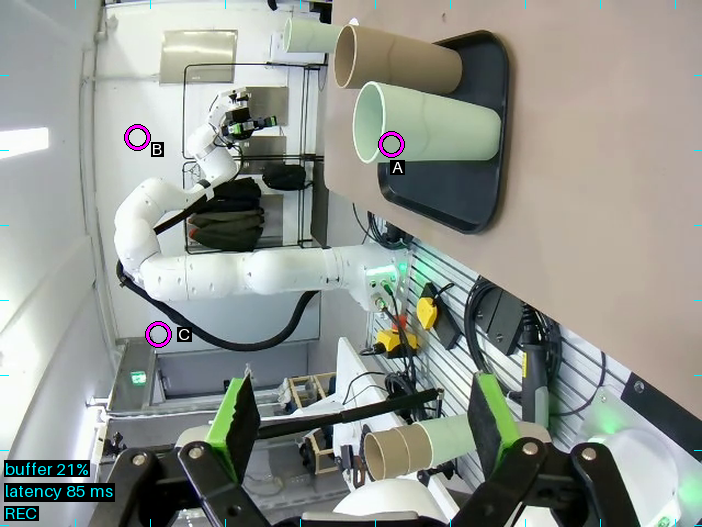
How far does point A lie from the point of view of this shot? about 37.9 cm
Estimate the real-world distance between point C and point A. about 449.7 cm
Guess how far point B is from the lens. about 370.6 cm
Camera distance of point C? about 416.5 cm
